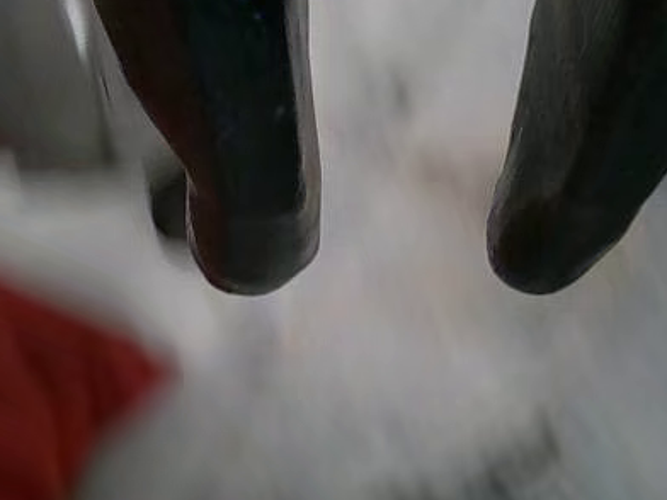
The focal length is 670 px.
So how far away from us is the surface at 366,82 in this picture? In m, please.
0.633 meters
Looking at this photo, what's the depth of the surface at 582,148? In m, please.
0.069 meters
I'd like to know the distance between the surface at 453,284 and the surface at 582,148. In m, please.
0.572 meters
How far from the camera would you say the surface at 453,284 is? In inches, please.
24.9 inches
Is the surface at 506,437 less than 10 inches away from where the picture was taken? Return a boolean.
False
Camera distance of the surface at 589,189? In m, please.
0.074 meters
